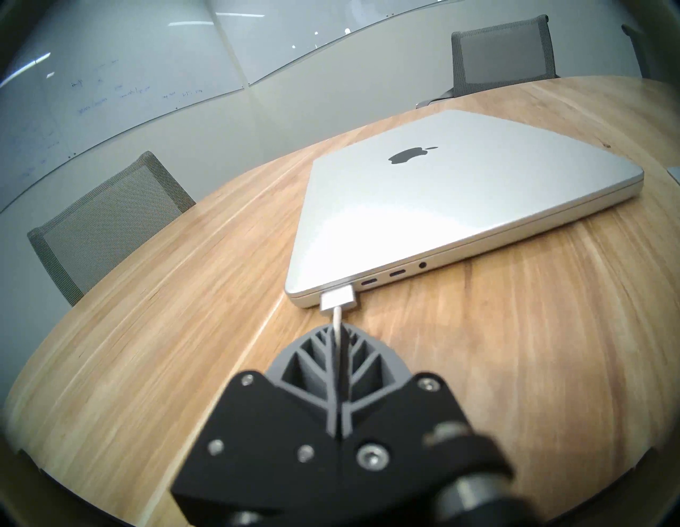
- Is point column 281, row 10 nearer than 0.8 m to the camera or not? Answer in JSON.
- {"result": false}
- In the actual world, point column 499, row 28 is how far from the MacBook at column 460, row 191, in metres? Answer in JSON.
- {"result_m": 1.246}
- Now determine: point column 499, row 28 or the MacBook at column 460, row 191, which is farther from the camera? Answer in JSON.
- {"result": "point column 499, row 28"}
- Is point column 122, row 364 at a shallower depth than point column 552, row 241? Answer in JSON.
- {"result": false}
- Tell me which of point column 254, row 125 and point column 377, row 279 is more distant from the lens. Answer in JSON.
- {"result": "point column 254, row 125"}
- Can you measure point column 122, row 364 to point column 552, row 241, in metres? Answer in JSON.
- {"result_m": 0.292}
- Camera distance of point column 377, row 98, in metres? Answer in JSON.
- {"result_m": 2.039}
